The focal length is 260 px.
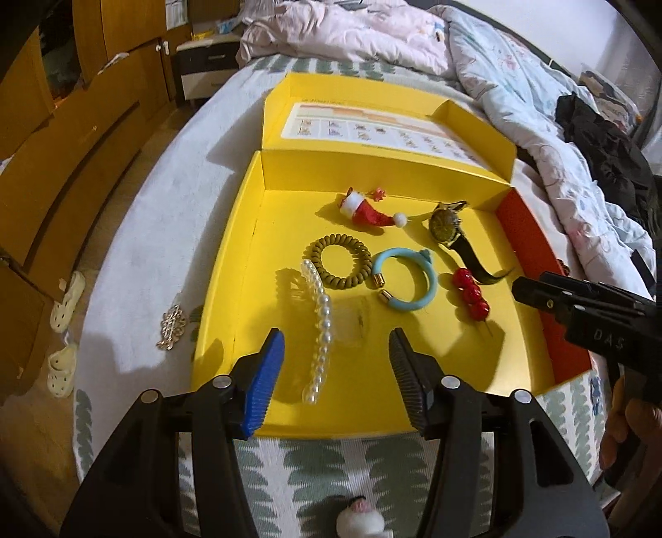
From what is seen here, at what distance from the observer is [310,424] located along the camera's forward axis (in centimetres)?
15.6

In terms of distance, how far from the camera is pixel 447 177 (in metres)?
0.268

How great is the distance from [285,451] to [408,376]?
0.131 m

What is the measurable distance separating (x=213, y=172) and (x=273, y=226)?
0.115m

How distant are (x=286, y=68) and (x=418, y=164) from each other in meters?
0.506

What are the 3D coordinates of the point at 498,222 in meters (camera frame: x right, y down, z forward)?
(0.231, -0.065, 0.298)

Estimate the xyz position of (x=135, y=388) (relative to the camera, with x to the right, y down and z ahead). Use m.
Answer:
(-0.166, 0.100, 0.149)

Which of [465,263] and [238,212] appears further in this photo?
[465,263]

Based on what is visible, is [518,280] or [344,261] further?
[344,261]

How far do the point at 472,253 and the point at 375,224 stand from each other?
0.332ft

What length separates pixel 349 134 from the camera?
0.918 ft

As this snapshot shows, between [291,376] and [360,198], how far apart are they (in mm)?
175

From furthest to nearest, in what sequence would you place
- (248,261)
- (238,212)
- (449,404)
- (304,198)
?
(304,198) > (248,261) > (238,212) > (449,404)

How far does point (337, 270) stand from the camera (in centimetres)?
22.7

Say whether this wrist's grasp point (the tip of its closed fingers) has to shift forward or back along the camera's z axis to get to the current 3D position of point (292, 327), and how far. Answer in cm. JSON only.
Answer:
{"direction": "forward", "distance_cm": 6.6}

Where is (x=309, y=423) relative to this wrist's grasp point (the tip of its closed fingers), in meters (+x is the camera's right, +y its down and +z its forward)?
(-0.016, 0.074, 0.026)

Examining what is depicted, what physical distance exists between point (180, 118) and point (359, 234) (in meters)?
1.457

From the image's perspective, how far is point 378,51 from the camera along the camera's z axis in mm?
542

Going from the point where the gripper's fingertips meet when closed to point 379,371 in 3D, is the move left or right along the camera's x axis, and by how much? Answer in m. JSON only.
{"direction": "right", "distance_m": 0.036}

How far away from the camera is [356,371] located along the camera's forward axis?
0.591ft

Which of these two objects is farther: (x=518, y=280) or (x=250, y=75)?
(x=250, y=75)

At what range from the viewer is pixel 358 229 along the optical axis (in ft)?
0.841

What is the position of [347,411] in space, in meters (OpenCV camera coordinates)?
(0.011, 0.102, 0.164)

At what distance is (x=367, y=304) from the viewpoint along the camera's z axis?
0.689 feet

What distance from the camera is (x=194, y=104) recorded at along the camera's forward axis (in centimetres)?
111.8

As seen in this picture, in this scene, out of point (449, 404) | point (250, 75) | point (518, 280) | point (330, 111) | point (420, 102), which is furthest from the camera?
point (250, 75)

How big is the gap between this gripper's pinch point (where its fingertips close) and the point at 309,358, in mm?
64
